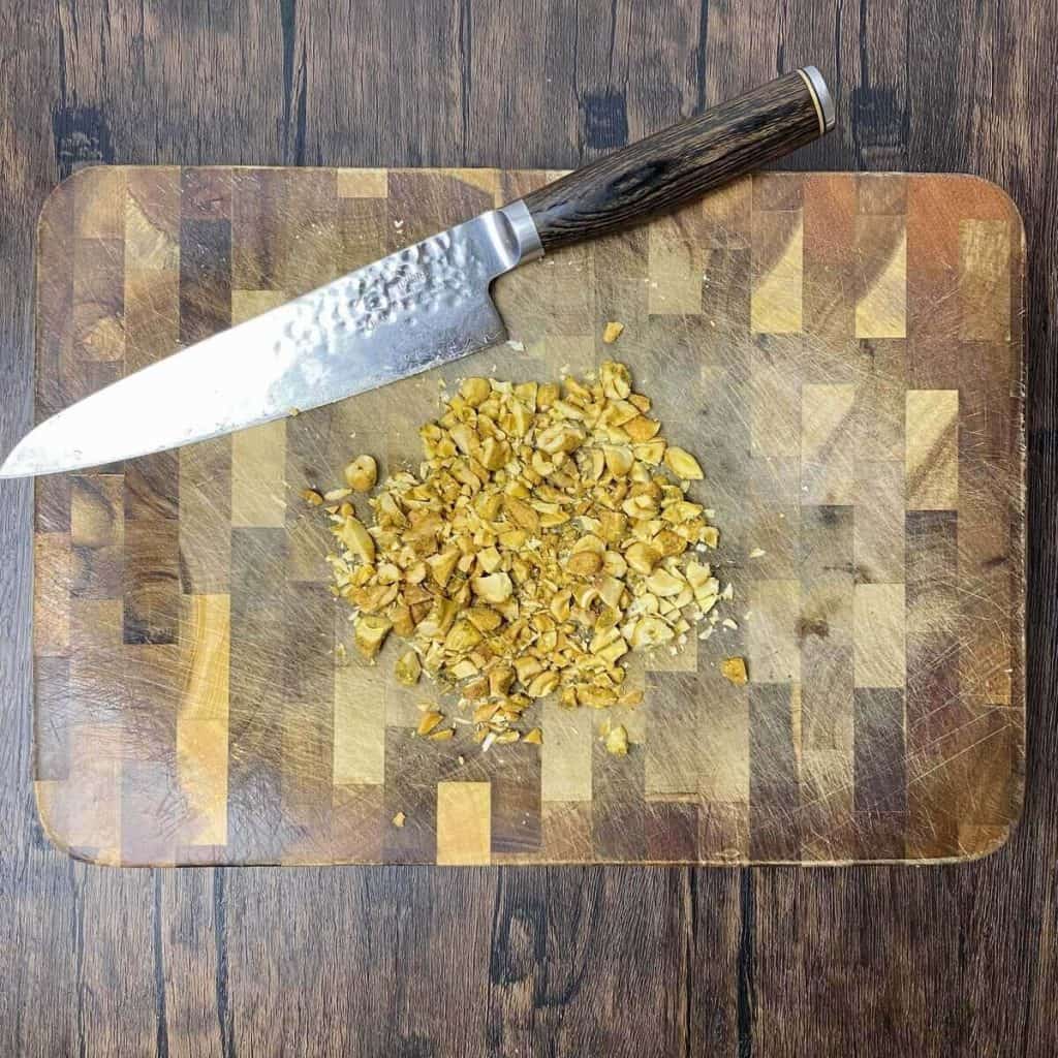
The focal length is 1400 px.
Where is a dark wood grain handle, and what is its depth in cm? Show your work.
Location: (684, 160)
Opposite edges: (537, 227), (828, 94)
Span in the image = sqrt((828 - 537)**2 + (227 - 94)**2) = 320 px
True span ~ 11.6 cm
Depth = focal length * true span / span in the image = 1400 * 11.6 / 320 = 50.8 cm
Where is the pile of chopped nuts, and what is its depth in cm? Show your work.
Location: (528, 548)
Opposite edges: (353, 624), (703, 475)
Span in the image = sqrt((703 - 353)**2 + (624 - 475)**2) = 380 px
True span ~ 14.2 cm
Depth = focal length * true span / span in the image = 1400 * 14.2 / 380 = 52.3 cm
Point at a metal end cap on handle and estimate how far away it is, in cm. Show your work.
Location: (820, 97)
Opposite edges: (809, 67), (832, 128)
Span in the image = sqrt((832 - 809)**2 + (128 - 67)**2) = 65 px
True span ~ 2.4 cm
Depth = focal length * true span / span in the image = 1400 * 2.4 / 65 = 51.7 cm
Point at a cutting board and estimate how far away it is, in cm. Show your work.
Location: (738, 375)
Opposite edges: (41, 560), (1019, 508)
Span in the image = sqrt((1019 - 41)**2 + (560 - 508)**2) = 979 px
True span ~ 37.2 cm
Depth = focal length * true span / span in the image = 1400 * 37.2 / 979 = 53.2 cm
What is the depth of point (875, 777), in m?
0.536
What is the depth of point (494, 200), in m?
0.527
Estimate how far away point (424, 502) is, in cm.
52.1
